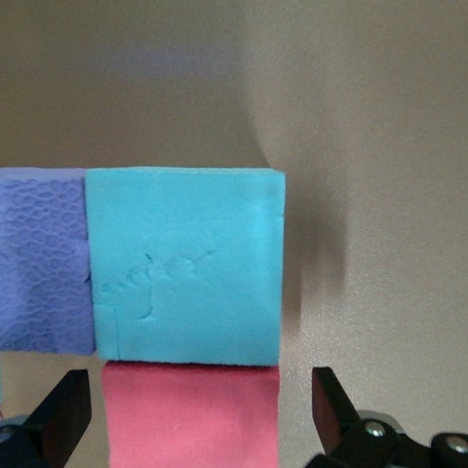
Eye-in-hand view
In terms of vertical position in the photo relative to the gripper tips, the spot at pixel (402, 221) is further up.
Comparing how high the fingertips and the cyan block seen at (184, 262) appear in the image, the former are lower.
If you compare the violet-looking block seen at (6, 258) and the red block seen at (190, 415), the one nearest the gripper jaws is the red block.
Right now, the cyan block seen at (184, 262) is 2.8in from the gripper tips.
